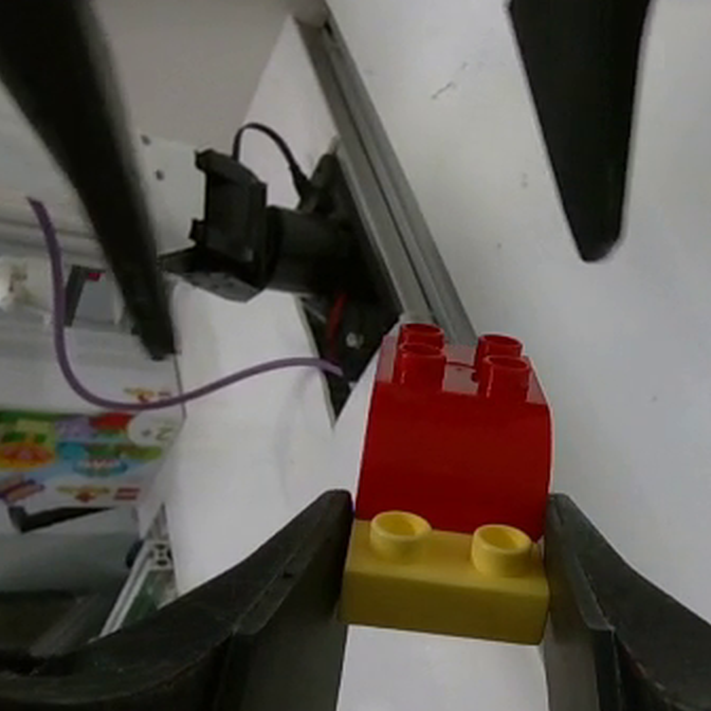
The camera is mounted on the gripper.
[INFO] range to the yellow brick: 0.122 m.
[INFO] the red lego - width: 0.031 m.
